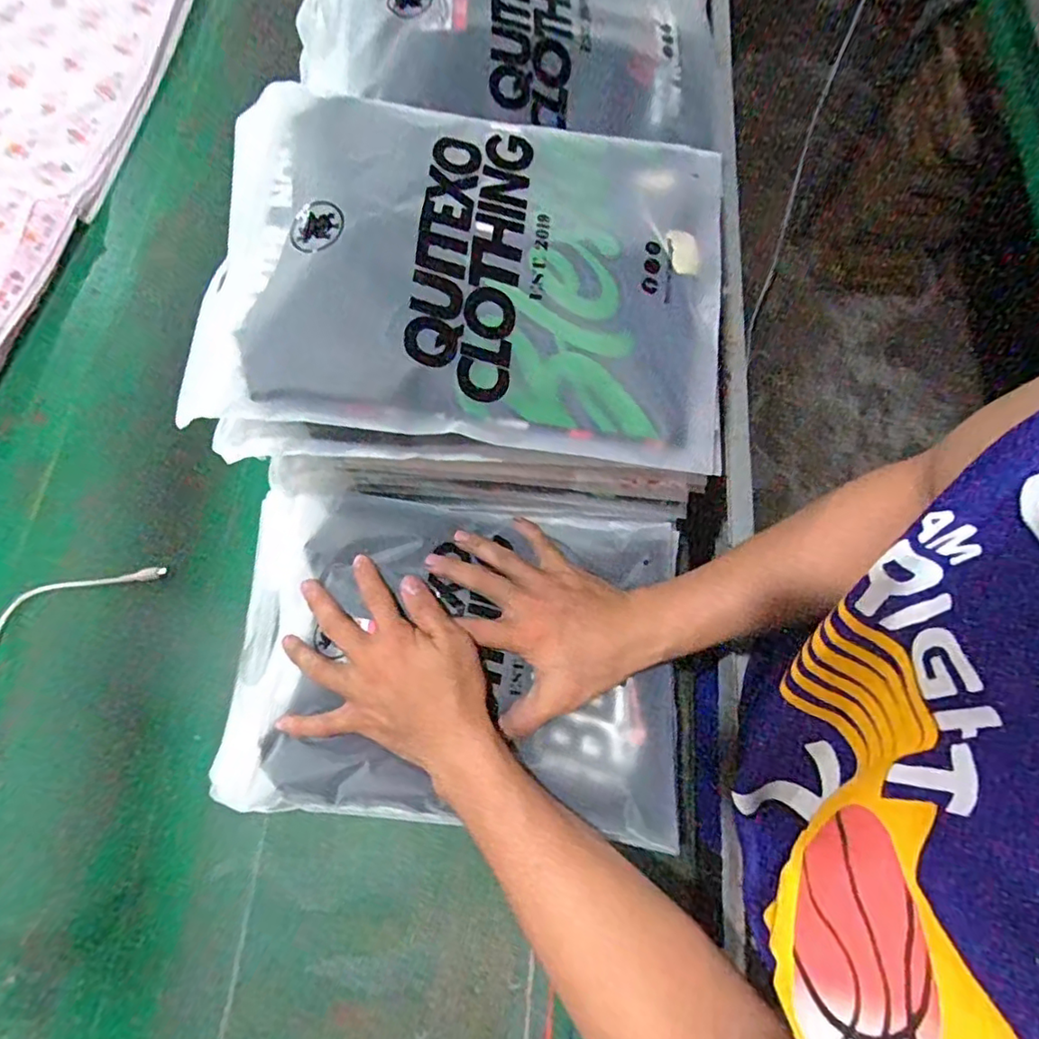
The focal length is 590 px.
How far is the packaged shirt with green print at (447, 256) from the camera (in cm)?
38.5
